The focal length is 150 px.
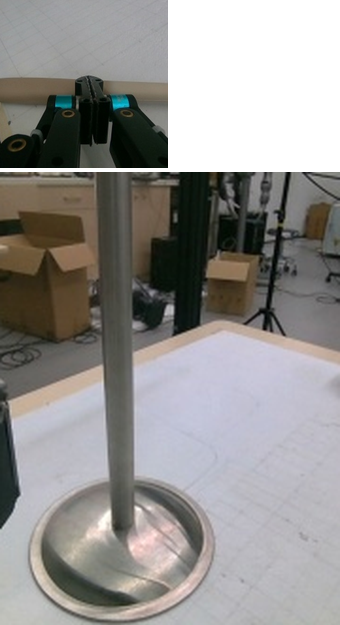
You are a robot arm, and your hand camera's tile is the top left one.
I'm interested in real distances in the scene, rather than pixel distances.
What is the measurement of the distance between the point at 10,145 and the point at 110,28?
0.163m

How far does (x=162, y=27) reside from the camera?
168mm

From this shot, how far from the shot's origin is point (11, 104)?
0.126 metres

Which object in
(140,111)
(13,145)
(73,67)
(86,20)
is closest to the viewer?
(13,145)

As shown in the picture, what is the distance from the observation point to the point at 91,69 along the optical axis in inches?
5.70

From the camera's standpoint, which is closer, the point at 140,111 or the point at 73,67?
the point at 140,111

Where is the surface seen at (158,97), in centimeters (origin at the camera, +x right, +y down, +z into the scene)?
(4.8, 0.9, 10.3)

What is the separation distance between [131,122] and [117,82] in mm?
48

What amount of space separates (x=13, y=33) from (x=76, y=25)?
88 mm

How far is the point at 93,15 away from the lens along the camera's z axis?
0.648 feet

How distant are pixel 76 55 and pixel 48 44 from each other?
4.1cm

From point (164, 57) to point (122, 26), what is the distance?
62 mm

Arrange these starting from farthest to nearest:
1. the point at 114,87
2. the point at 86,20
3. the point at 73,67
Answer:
the point at 86,20
the point at 73,67
the point at 114,87

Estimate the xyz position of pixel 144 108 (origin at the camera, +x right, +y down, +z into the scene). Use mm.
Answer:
(39, 16, 103)

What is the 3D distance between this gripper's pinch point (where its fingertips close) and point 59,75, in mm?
43

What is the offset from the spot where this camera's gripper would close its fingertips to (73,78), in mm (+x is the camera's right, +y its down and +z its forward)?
(-10, -12, 29)

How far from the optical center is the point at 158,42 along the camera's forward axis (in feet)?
0.507

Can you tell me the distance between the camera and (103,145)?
0.326 ft

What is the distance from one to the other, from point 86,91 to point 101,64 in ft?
0.229

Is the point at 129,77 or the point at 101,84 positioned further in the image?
the point at 129,77

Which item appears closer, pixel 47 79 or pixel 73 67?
pixel 47 79

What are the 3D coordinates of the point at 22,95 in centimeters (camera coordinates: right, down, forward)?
(-4.3, 0.8, 10.3)

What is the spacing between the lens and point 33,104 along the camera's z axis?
4.49 inches

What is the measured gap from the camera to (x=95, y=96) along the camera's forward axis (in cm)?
7.9

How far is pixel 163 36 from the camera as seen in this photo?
0.525 feet

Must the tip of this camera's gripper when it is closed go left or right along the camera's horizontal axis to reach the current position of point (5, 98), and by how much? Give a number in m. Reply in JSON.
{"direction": "left", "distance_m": 0.058}

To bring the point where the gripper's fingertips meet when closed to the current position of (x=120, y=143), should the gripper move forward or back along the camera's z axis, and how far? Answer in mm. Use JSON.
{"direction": "back", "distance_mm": 48}
